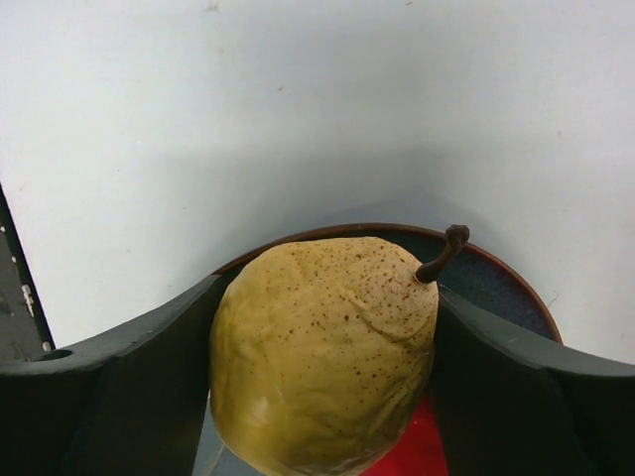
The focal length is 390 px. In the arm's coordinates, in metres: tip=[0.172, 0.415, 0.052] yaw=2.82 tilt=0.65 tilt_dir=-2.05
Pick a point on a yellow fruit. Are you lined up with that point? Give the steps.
Yellow fruit: pixel (322, 347)
Going straight down, the gripper lands at: (314, 279)
Error right in the image ≈ -0.004 m
Error up in the image ≈ 0.003 m
Image right, in the arm's axes = (cos(yaw), sin(yaw)) = (cos(2.82), sin(2.82)) = (-0.949, 0.316)
Image up, in the arm's axes = (-sin(yaw), cos(yaw)) = (-0.316, -0.949)
Move = error right × image right + error up × image up = -0.004 × (-0.949, 0.316) + 0.003 × (-0.316, -0.949) = (0.003, -0.004) m
Target = tip + move = (0.172, 0.415) + (0.003, -0.004) = (0.175, 0.411) m
Distance to move = √(0.003² + (-0.004)²) = 0.005 m
Lined up (within 0.02 m)? 0.005 < 0.02, so yes
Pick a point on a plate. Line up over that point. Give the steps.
Plate: pixel (491, 288)
Going straight down, the gripper lands at: (314, 279)
Error right in the image ≈ 0.079 m
Error up in the image ≈ -0.012 m
Image right, in the arm's axes = (cos(yaw), sin(yaw)) = (cos(2.82), sin(2.82)) = (-0.949, 0.316)
Image up, in the arm's axes = (-sin(yaw), cos(yaw)) = (-0.316, -0.949)
Move = error right × image right + error up × image up = 0.079 × (-0.949, 0.316) + (-0.012) × (-0.316, -0.949) = (-0.071, 0.036) m
Target = tip + move = (0.172, 0.415) + (-0.071, 0.036) = (0.101, 0.451) m
Distance to move = √((-0.071)² + 0.036²) = 0.080 m
Lined up before moving (within 0.02 m)? 0.080 ≥ 0.02, so no
